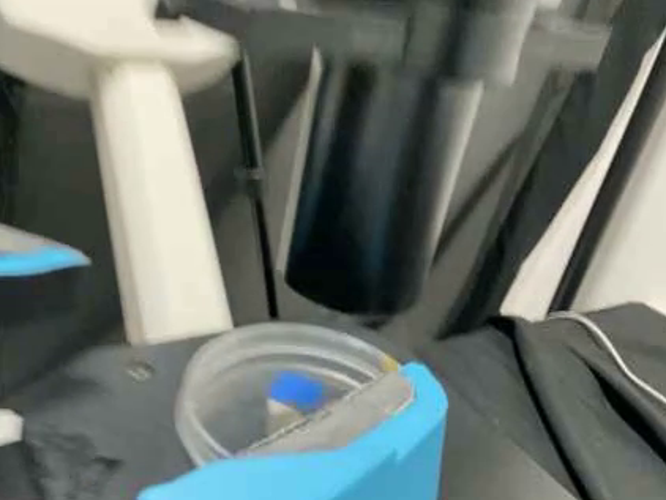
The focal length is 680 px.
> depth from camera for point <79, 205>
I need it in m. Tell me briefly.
0.837 m, roughly.
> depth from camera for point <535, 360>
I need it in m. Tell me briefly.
0.690 m, roughly.
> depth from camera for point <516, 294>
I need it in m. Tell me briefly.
1.109 m, roughly.
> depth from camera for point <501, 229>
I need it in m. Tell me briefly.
1.056 m, roughly.
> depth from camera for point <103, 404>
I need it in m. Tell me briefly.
0.262 m, roughly.
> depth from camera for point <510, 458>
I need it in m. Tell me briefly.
0.279 m, roughly.
